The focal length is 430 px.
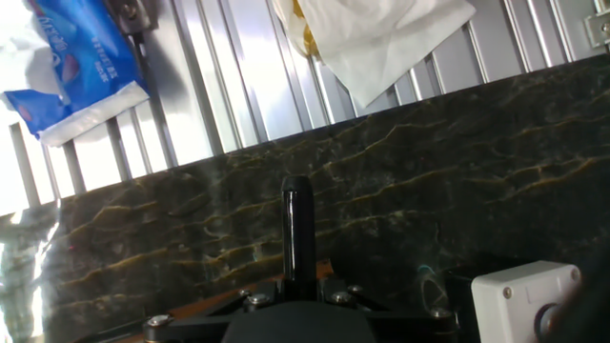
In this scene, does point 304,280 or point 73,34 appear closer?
point 304,280

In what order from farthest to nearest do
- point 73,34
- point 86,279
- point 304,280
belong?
point 86,279, point 73,34, point 304,280

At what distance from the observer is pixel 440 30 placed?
14.75 inches

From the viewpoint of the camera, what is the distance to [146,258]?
1.187ft

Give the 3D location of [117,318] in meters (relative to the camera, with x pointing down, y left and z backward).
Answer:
(0.126, 0.158, -0.360)

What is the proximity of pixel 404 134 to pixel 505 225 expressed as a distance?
11.6 centimetres

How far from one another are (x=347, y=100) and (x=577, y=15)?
218 mm

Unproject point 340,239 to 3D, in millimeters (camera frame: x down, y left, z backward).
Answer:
(62, -28, -367)

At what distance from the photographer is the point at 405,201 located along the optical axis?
36.8cm

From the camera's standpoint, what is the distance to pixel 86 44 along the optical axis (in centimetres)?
33.0

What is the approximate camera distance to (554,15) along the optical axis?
0.382 metres

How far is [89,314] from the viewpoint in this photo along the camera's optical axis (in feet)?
1.178

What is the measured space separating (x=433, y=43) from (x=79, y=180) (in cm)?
32.5

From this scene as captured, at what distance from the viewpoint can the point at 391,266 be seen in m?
0.366

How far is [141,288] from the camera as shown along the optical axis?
36.1cm

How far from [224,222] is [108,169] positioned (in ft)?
0.356

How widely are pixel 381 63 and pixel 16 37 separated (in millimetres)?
278

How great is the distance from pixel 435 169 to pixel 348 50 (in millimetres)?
126

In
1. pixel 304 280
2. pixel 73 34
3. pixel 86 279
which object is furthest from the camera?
pixel 86 279

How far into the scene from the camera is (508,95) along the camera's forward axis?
37.5 centimetres

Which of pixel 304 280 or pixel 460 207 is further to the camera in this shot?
pixel 460 207

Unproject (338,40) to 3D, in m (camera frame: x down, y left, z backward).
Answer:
(-0.102, -0.025, -0.347)
